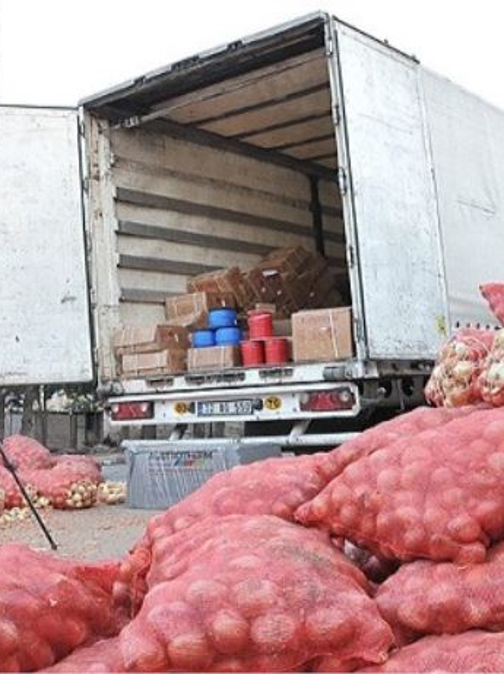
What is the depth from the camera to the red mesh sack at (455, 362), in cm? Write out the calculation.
Edge pixels: (467, 327), (449, 407)
Physical size across the line of sight ≈ 26.6 cm
Size in the image = √((467 − 449)² + (407 − 327)²) = 82 px
Focal length ≈ 840 px
Depth = focal length × physical size ÷ size in the image = 840 × 26.6 ÷ 82 = 272.5 cm
